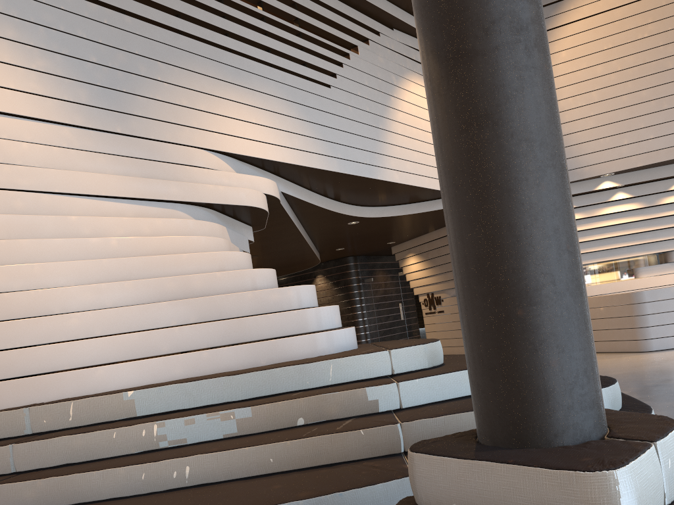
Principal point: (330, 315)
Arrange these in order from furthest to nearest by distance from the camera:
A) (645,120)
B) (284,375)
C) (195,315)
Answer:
1. (645,120)
2. (195,315)
3. (284,375)

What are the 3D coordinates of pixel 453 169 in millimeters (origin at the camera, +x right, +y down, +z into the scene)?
(360, -425, 1698)

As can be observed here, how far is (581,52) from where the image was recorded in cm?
868

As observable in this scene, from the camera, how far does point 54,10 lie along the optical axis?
14.2ft

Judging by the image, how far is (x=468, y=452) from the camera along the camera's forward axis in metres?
1.66

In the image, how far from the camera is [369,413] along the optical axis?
3.43m

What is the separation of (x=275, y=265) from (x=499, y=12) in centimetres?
1124

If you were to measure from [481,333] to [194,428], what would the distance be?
211 centimetres

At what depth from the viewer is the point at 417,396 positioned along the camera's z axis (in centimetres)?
347

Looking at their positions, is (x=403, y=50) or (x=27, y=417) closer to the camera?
(x=27, y=417)

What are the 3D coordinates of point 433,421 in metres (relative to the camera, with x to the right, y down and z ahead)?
(0.56, 0.57, 3.13)

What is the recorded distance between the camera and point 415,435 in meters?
3.12

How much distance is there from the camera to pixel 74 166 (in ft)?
14.2

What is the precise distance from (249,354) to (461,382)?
1.38 metres

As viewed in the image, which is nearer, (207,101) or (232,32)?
(207,101)

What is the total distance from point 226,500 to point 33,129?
10.1 ft

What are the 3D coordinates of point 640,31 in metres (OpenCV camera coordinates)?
(4.45, -4.07, 8.33)

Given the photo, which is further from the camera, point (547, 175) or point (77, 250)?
point (77, 250)

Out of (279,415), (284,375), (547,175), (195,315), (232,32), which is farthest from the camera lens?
(232,32)

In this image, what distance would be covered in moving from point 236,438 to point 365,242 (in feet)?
31.3

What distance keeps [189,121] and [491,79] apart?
4149 millimetres

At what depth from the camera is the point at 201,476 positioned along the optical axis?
3064mm

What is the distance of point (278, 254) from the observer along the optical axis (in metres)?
11.0
